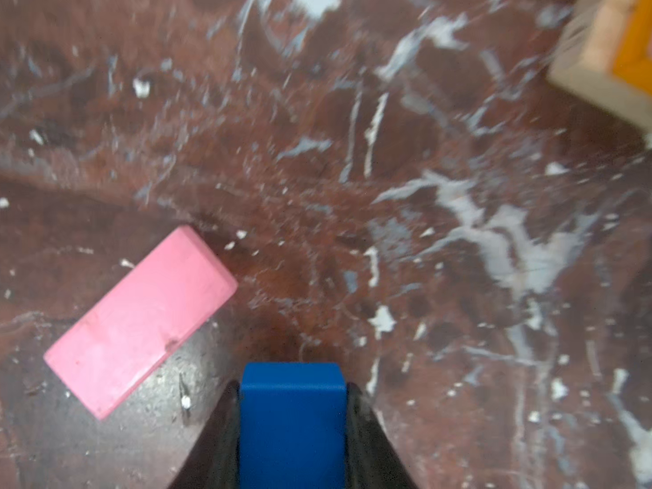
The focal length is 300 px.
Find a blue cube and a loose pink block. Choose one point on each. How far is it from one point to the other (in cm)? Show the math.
Blue cube: at (293, 421), depth ≈ 8.4 cm
Loose pink block: at (140, 322), depth ≈ 10.2 cm
Difference in the image plane ≈ 5.5 cm
Depth difference = 10.2 − 8.4 = 1.8 cm
Straight-line distance = √(difference in the image plane² + depth difference²) = √(5.5² + 1.8²) = 5.8 cm
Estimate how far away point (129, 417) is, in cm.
11.6
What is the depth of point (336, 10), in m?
0.12
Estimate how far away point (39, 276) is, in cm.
11.4
